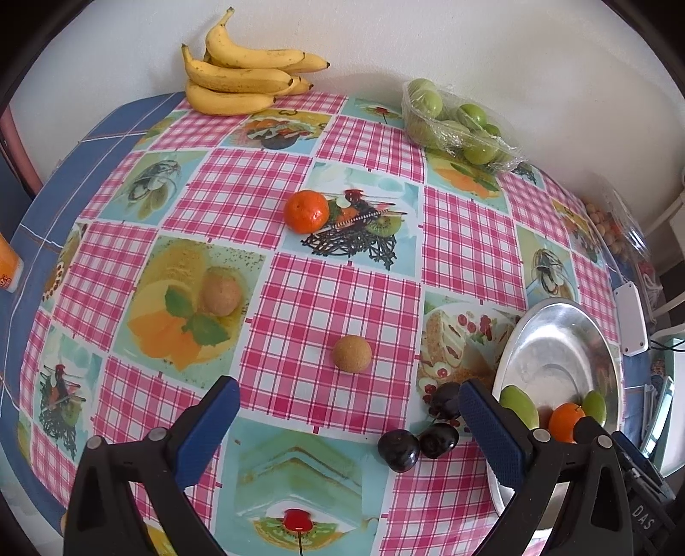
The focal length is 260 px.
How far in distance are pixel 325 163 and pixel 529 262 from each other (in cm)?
25.9

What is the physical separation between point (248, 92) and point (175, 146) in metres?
0.125

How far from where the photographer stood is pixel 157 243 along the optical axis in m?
0.194

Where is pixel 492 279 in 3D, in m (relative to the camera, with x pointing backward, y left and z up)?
(-0.232, -0.144, 0.022)

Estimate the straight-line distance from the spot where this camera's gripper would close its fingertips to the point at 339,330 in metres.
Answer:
0.063

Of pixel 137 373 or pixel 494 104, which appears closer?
pixel 137 373

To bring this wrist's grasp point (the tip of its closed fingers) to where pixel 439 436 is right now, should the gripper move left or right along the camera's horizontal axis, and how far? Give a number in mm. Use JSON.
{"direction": "right", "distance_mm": 61}

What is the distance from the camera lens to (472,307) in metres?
0.215

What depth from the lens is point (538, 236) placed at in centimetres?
27.1

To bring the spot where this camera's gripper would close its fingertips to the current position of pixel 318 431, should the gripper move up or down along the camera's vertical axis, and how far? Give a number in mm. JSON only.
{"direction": "down", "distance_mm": 54}

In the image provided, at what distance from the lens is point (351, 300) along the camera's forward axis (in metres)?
0.202

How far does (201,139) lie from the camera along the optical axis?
254mm

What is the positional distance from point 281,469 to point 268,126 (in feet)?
1.218

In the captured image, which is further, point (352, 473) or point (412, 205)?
point (412, 205)

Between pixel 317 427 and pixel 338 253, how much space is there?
13.6 centimetres

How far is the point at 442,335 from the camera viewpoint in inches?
7.94

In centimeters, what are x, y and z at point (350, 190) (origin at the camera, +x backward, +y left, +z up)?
(-24.6, -0.3, 11.0)

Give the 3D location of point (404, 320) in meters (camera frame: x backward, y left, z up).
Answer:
(-0.202, -0.045, -0.015)

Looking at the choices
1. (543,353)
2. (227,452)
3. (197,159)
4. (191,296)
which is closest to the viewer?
(227,452)

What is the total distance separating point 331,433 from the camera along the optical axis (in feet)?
0.535

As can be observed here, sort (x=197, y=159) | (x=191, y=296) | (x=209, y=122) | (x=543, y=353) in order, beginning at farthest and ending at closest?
(x=209, y=122), (x=197, y=159), (x=543, y=353), (x=191, y=296)

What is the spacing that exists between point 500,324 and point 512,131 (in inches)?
13.07

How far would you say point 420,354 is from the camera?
0.635 ft

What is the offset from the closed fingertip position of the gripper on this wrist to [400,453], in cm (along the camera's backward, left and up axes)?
(-1.1, -3.4, -6.0)

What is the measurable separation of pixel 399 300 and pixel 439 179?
17.1 centimetres

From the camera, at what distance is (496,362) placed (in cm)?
19.9
